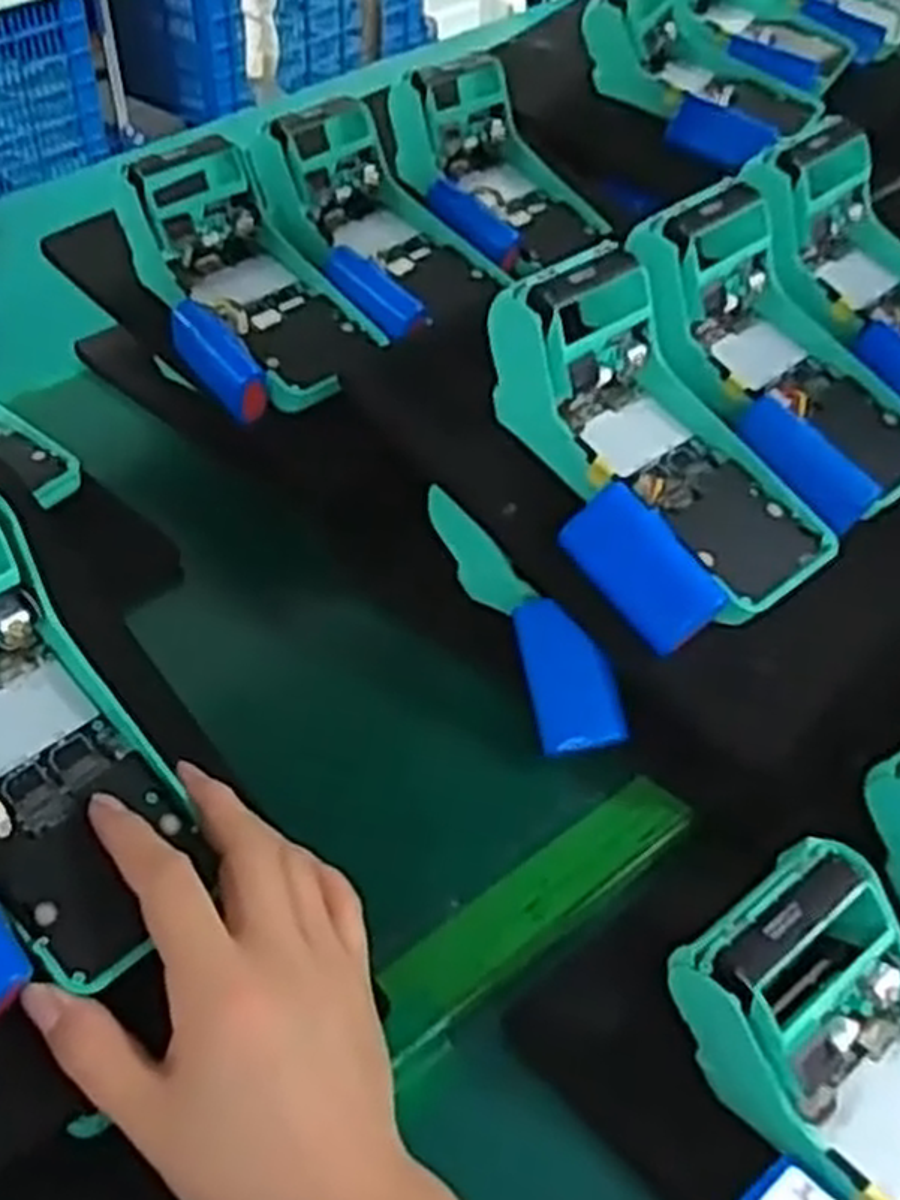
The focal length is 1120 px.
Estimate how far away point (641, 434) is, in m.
0.46
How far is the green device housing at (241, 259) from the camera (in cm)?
61.9
